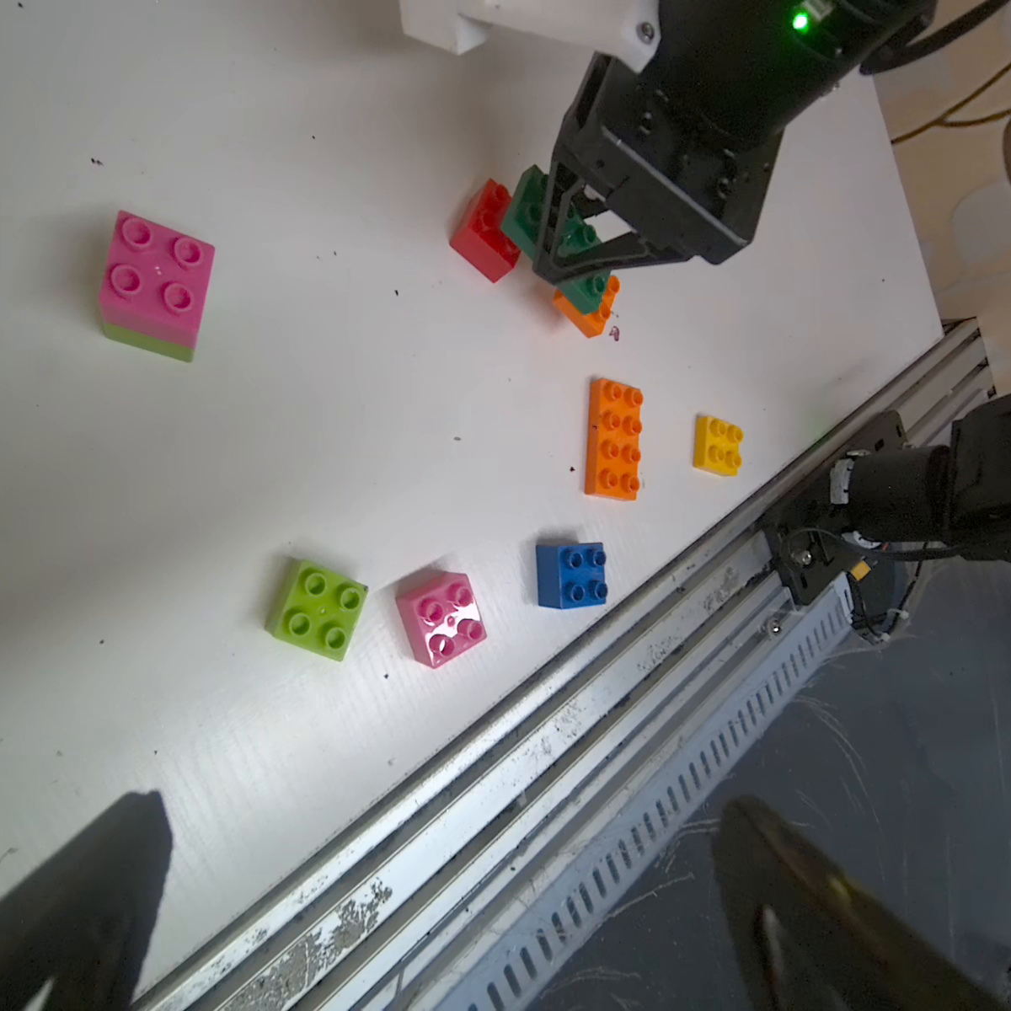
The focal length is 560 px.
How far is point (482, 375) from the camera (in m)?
0.29
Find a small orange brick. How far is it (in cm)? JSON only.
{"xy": [615, 402], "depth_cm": 32.6}
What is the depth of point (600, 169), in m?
0.19
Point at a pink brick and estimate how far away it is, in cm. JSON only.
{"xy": [160, 264], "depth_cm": 19.5}
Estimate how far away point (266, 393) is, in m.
0.24
